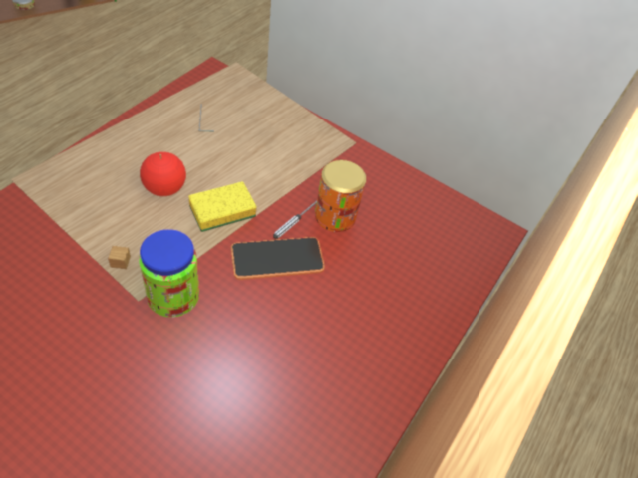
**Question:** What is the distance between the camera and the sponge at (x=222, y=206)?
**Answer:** About 99.8 centimetres

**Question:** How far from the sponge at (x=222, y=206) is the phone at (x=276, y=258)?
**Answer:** About 13.1 centimetres

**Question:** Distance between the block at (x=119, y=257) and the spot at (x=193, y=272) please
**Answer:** About 15.6 centimetres

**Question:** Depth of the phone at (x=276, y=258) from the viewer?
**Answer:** About 96.9 centimetres

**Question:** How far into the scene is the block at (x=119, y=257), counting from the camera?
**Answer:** About 91.1 centimetres

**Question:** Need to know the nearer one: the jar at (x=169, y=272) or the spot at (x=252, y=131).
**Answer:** The jar at (x=169, y=272)

